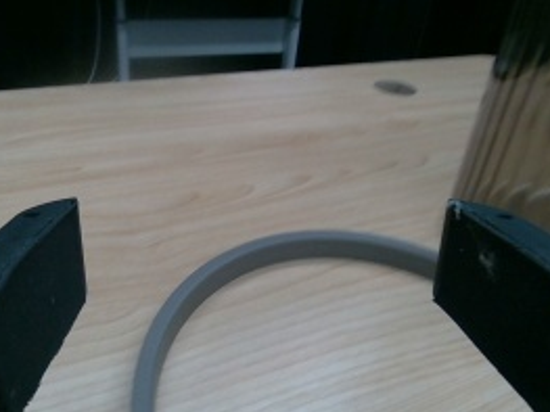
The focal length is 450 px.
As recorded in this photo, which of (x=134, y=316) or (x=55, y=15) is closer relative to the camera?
(x=134, y=316)

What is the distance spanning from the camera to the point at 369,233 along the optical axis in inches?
12.20

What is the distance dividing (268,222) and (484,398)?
151 millimetres

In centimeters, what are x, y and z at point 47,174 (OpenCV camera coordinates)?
(-16.8, -2.3, 31.4)

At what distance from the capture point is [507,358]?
7.9 cm

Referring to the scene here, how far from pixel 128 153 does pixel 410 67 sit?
0.43m

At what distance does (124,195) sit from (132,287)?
0.294 ft

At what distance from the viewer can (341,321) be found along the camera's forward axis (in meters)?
0.24

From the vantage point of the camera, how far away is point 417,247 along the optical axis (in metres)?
0.28

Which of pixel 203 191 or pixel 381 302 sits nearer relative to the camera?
pixel 381 302

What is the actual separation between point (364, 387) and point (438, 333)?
5.7 cm

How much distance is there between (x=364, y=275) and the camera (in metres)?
0.27

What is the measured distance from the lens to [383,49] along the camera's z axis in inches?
82.05

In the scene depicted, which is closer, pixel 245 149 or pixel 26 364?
pixel 26 364

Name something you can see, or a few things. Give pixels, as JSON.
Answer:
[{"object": "ring", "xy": [264, 293]}]

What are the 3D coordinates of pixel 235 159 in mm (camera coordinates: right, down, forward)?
(-33, -37, 367)

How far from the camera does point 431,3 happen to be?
5.731ft

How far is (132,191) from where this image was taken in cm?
31.3
